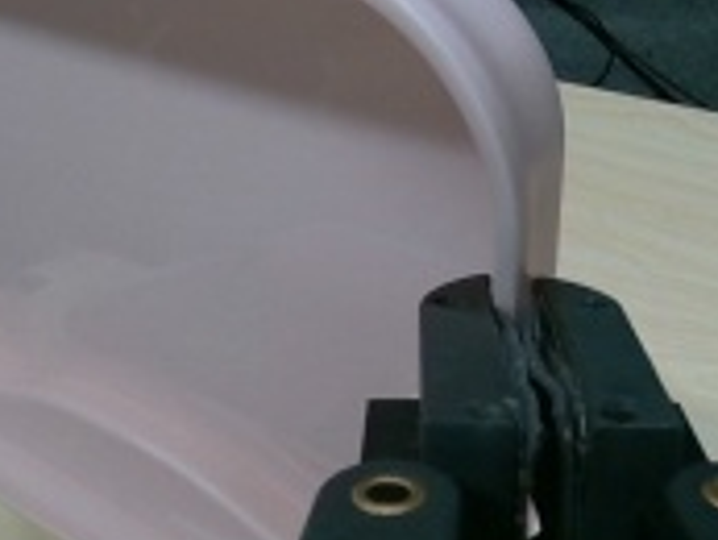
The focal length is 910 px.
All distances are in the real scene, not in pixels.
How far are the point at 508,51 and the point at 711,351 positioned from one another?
0.313 meters

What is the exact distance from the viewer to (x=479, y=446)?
0.253 feet

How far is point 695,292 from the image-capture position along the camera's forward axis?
39.7 cm

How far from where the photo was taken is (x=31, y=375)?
260 mm

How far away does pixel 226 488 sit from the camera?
22.4 cm

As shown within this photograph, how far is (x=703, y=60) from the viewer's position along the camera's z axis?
147.3 centimetres

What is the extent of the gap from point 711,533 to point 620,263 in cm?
36.8

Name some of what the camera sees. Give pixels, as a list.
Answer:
- lid (97, 189)

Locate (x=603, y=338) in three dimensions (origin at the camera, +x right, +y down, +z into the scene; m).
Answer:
(0.025, 0.007, 0.089)

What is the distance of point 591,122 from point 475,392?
43.5 centimetres

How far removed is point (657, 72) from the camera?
4.838ft

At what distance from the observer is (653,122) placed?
47.9cm

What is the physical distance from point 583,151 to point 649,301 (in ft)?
0.354

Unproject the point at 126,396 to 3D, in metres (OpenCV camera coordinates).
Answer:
(-0.060, 0.033, 0.240)

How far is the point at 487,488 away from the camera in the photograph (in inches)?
3.05
